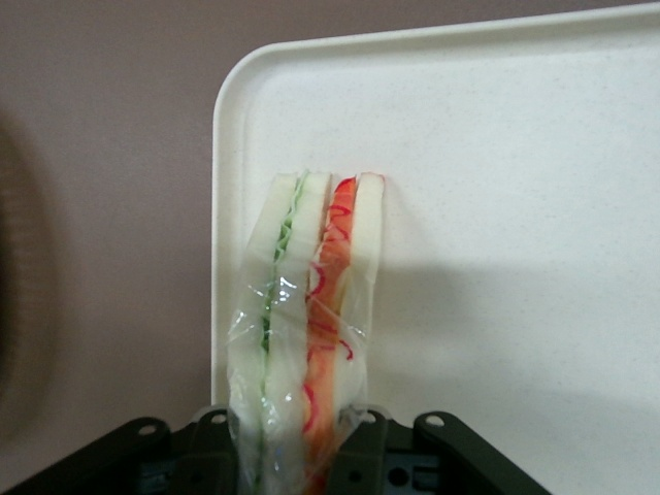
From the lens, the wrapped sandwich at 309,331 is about 14.1 cm away.
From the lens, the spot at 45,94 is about 25.8 cm away.
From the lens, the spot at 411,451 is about 10.2 cm away.
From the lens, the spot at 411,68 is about 17.6 cm away.
